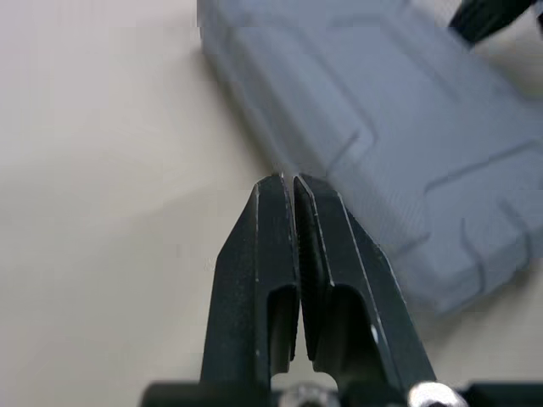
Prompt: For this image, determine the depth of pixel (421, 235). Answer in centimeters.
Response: 11.1 centimeters

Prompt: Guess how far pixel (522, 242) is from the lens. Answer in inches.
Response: 4.8 inches

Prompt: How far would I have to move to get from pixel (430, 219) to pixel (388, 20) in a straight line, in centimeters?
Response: 11.9 centimeters

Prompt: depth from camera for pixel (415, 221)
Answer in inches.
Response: 4.4 inches

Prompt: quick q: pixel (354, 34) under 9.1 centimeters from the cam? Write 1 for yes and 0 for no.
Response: 0

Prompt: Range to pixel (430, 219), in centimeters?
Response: 11.4 centimeters

